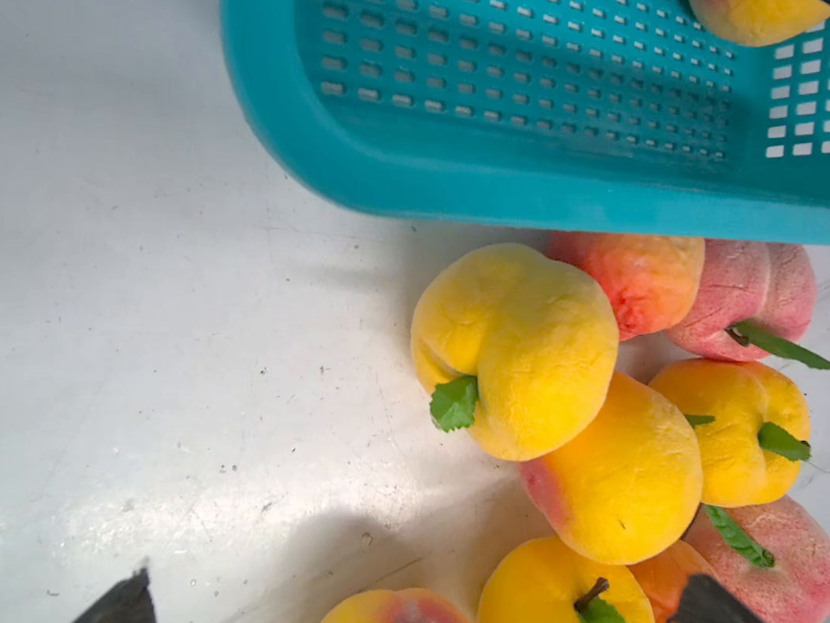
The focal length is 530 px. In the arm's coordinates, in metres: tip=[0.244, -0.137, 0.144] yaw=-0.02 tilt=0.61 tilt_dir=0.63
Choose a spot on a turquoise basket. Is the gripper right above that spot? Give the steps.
Turquoise basket: at (474, 59)
Going straight down, the gripper lands at: (242, 403)
Gap right in the picture ≈ 0.103 m
Gap up in the picture ≈ 0.132 m
Picture right, in the arm's axes = (cos(yaw), sin(yaw)) = (cos(-0.02), sin(-0.02)) = (1.000, -0.020)
Picture up, in the arm's axes = (-sin(yaw), cos(yaw)) = (0.020, 1.000)
Move = gap right × picture right + gap up × picture up = 0.103 × (1.000, -0.020) + 0.132 × (0.020, 1.000) = (0.106, 0.130) m
Target = tip + move = (0.244, -0.137) + (0.106, 0.130) = (0.350, -0.007) m
Distance to move = √(0.106² + 0.130²) = 0.168 m
Lined up (within 0.02 m)? 0.168 ≥ 0.02, so no
